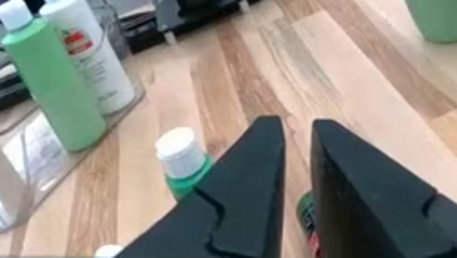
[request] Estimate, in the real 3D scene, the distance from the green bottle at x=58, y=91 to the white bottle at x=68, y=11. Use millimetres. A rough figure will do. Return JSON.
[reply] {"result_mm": 81}
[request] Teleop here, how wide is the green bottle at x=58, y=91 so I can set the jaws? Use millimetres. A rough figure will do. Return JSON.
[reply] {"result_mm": 49}
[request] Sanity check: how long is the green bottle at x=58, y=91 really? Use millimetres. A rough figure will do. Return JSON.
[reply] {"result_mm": 168}
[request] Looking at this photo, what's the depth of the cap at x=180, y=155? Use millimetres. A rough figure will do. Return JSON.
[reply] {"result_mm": 376}
